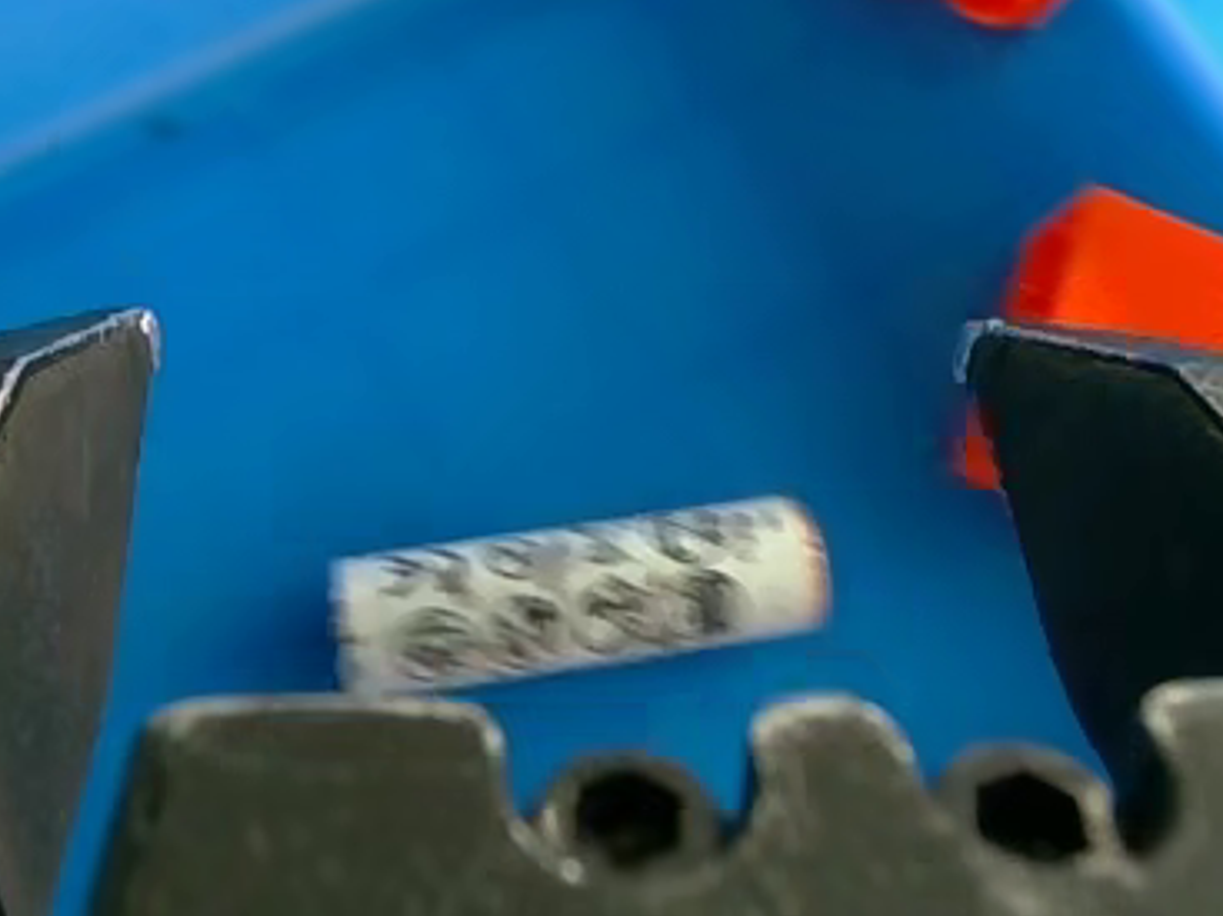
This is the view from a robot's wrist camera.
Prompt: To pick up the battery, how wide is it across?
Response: ~0.013 meters

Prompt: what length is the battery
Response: ~0.049 meters

